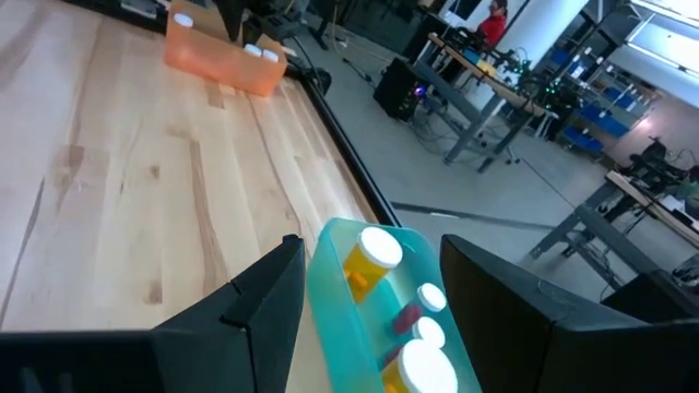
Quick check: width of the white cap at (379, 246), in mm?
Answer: roughly 45 millimeters
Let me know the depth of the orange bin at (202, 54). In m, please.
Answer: The camera is 0.527 meters from the orange bin at (202, 54).
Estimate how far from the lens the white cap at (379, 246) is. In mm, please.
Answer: Somewhere near 336 millimeters.
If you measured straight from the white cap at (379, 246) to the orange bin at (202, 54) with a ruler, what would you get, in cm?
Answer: About 40.3 centimeters, straight-line.
